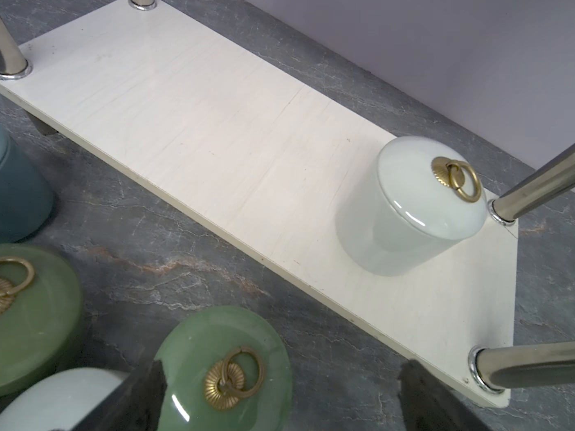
**Question:** how far do the fingers have to go forward to get to the white canister at column 414, row 207
Reply in plain English.
**Answer:** For the fingertips to be even with the white canister at column 414, row 207, the arm must advance 85mm.

**Question:** Move the jaws to point at the white canister at column 414, row 207: how far each way? Reply in plain English.
**Answer:** The in-plane displacement between the gripper axis and the white canister at column 414, row 207 amounts to 77mm right and 24mm up.

